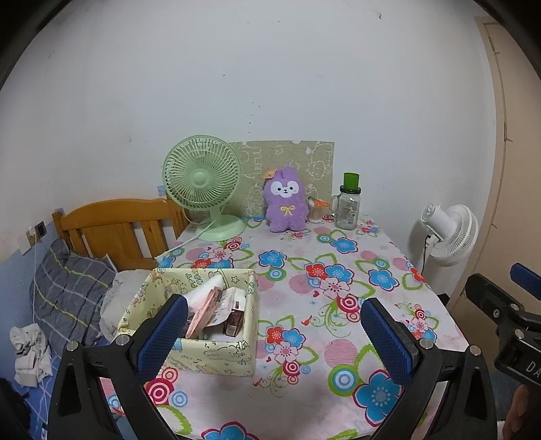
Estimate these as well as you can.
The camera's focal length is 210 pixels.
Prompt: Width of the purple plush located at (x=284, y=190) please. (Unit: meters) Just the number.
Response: 0.127

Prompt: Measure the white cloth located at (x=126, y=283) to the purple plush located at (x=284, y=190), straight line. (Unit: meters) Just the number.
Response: 0.632

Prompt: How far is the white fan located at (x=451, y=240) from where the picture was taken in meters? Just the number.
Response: 0.611

